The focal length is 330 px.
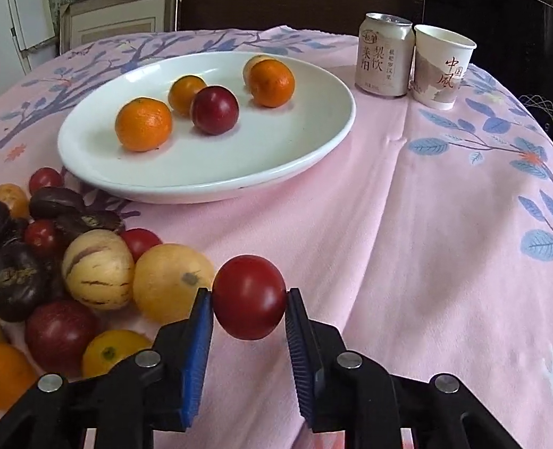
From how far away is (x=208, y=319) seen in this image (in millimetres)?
109

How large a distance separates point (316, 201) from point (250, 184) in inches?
2.21

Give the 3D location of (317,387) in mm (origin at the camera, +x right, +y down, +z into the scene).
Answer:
(11, 39, 72)

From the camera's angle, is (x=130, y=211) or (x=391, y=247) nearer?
(x=391, y=247)

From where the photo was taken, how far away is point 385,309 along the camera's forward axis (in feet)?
0.520

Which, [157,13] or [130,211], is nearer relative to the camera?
[130,211]

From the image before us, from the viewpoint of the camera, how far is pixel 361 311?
0.522 ft

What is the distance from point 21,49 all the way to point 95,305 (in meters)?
1.562

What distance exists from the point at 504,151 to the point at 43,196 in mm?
379

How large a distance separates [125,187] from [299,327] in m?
0.132

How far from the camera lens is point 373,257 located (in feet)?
0.605

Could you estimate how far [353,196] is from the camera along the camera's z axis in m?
0.222

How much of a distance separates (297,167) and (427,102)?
232 mm

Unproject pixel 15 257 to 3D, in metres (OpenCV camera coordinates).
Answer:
(-0.132, 0.018, 0.128)

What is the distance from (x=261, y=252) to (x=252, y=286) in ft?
0.246

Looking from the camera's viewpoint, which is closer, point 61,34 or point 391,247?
point 391,247

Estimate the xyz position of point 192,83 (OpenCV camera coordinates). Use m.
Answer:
(-0.075, -0.128, 0.270)

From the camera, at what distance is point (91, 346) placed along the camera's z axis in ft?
0.370

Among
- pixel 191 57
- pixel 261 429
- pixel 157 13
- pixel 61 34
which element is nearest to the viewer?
pixel 261 429

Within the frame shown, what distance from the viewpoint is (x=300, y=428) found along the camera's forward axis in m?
0.118

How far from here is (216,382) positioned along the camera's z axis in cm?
13.5

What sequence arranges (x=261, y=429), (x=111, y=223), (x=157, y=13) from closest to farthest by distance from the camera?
(x=261, y=429)
(x=111, y=223)
(x=157, y=13)

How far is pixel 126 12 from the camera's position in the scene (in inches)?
39.57
